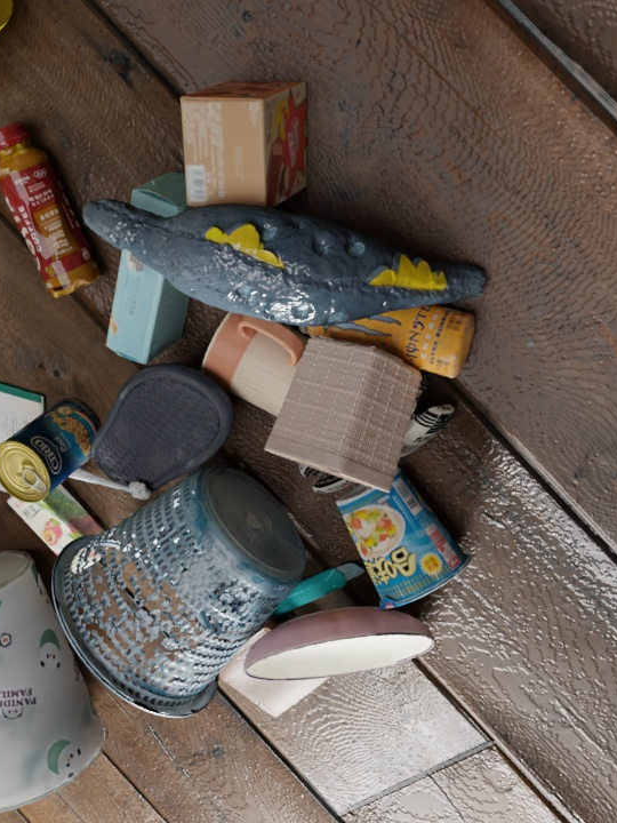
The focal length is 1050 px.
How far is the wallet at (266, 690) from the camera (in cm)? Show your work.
Endpoints: (244, 644), (304, 698)
Physical size ≈ 9.1 cm
Apparent size = √((304 - 244)² + (698 - 644)²) = 81 px
Depth = focal length × physical size / apparent size = 1050 × 9.1 / 81 = 118.0 cm
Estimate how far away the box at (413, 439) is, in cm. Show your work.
Endpoints: (311, 485), (456, 404)
Physical size ≈ 15.6 cm
Apparent size = √((456 - 311)² + (485 - 404)²) = 166 px
Depth = focal length × physical size / apparent size = 1050 × 15.6 / 166 = 98.7 cm
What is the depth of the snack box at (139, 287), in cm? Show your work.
Endpoints: (172, 172), (140, 364)
Physical size ≈ 18.9 cm
Apparent size = √((172 - 140)² + (364 - 172)²) = 195 px
Depth = focal length × physical size / apparent size = 1050 × 18.9 / 195 = 101.8 cm
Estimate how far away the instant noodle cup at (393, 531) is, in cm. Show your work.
Endpoints: (366, 489), (419, 599)
Physical size ≈ 11.7 cm
Apparent size = √((419 - 366)² + (599 - 489)²) = 122 px
Depth = focal length × physical size / apparent size = 1050 × 11.7 / 122 = 100.7 cm
